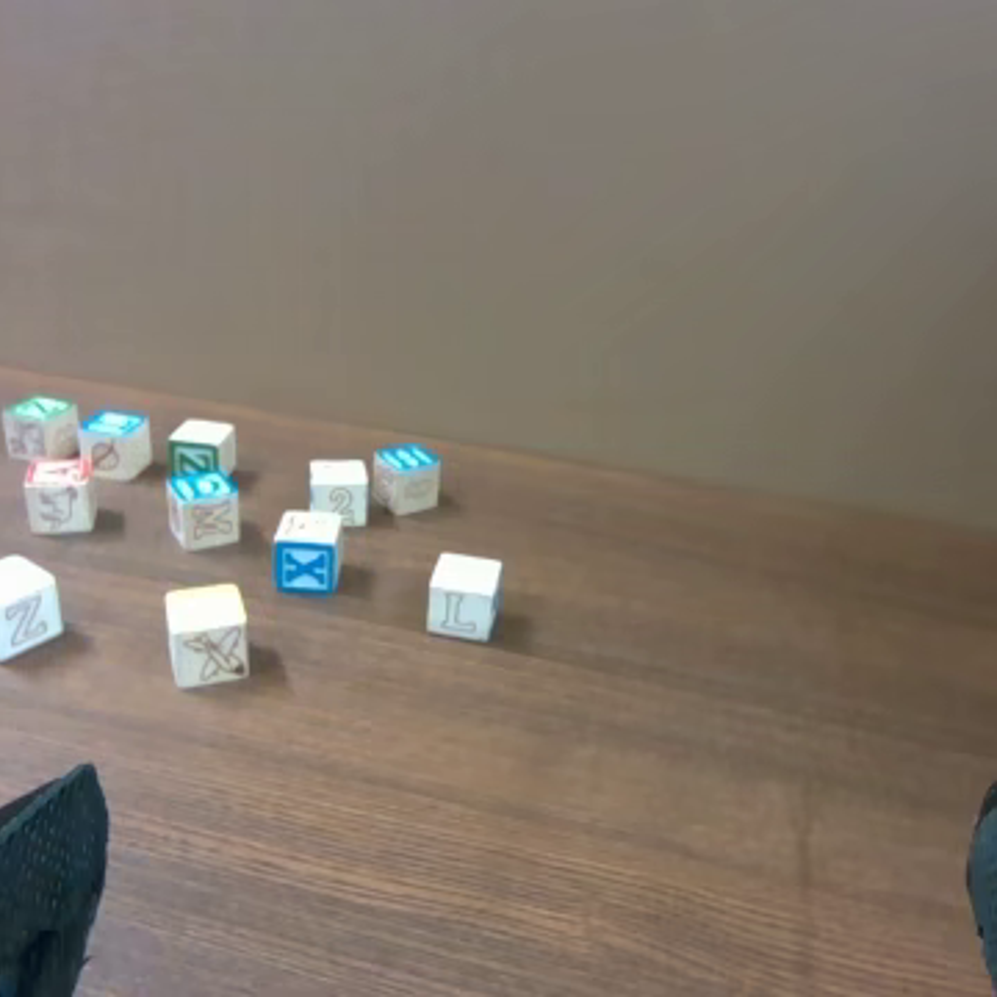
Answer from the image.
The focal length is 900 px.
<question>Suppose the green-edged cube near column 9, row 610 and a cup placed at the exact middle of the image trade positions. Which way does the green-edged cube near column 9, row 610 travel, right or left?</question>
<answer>right</answer>
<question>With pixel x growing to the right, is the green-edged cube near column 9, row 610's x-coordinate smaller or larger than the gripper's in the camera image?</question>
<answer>smaller</answer>
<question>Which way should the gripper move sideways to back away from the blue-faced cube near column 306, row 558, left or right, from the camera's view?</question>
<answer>right</answer>
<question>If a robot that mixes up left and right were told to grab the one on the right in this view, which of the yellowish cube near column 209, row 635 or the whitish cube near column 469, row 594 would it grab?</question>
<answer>the yellowish cube</answer>
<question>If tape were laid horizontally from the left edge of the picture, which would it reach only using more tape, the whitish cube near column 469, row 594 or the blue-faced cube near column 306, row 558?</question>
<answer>the whitish cube</answer>
